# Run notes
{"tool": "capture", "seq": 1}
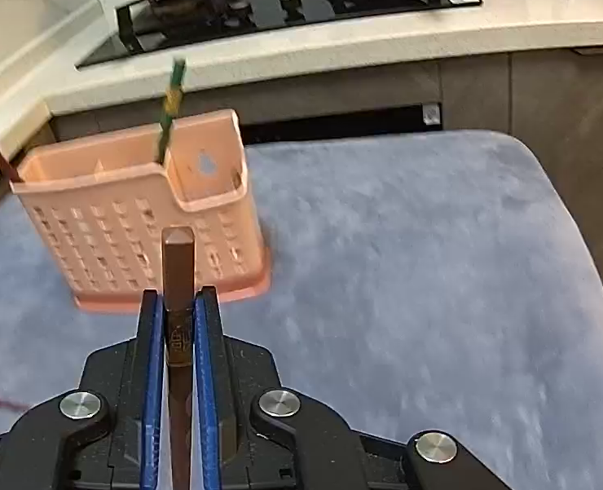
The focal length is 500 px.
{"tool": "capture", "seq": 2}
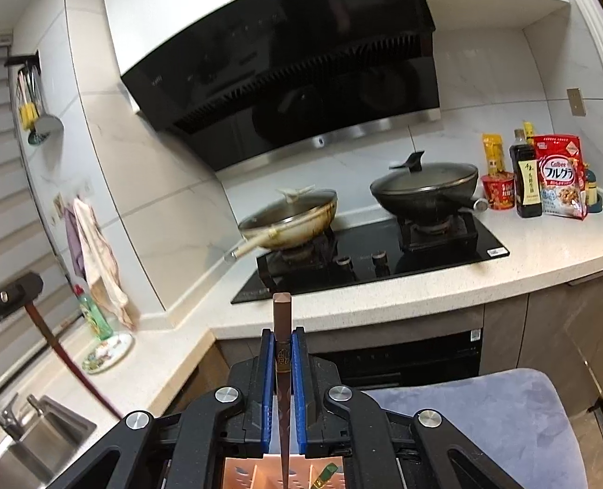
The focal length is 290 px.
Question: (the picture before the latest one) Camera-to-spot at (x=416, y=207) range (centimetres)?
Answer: The spot at (x=416, y=207) sits about 49.0 cm away.

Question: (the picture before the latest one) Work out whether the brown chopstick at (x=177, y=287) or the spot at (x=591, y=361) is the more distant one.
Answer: The spot at (x=591, y=361) is further.

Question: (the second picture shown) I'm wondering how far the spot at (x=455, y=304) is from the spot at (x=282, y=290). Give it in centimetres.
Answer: approx 44.7 cm

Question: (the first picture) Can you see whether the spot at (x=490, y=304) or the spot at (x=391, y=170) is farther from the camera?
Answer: Probably the spot at (x=391, y=170).

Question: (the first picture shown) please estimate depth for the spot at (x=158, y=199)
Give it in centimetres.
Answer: 35.9 cm from the camera.

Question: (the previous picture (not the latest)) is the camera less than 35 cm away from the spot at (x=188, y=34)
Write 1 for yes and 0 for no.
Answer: 0

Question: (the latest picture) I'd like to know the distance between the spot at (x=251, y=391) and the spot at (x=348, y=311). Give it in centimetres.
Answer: It comes to 53.7 cm.

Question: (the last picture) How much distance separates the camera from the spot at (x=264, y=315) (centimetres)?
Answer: I'd say 68.3 cm.

